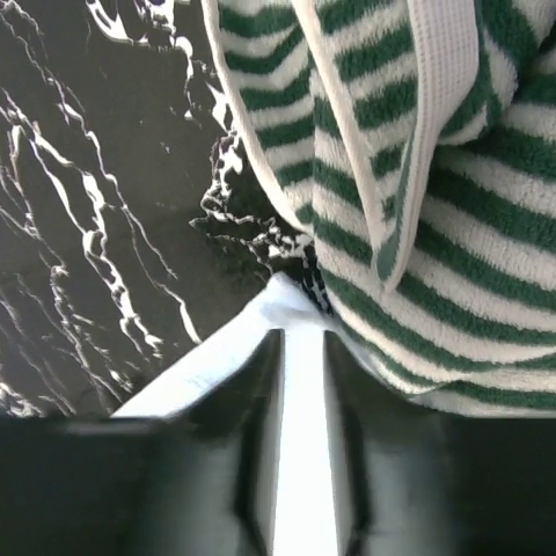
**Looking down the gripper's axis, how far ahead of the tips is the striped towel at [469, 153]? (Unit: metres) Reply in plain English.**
Moving straight along its axis, the tool tip reaches the level of the striped towel at [469, 153] after 0.030 m.

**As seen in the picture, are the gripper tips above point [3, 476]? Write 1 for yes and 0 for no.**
1.

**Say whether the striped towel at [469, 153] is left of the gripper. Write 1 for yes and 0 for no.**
0

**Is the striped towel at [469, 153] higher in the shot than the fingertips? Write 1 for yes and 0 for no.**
1.

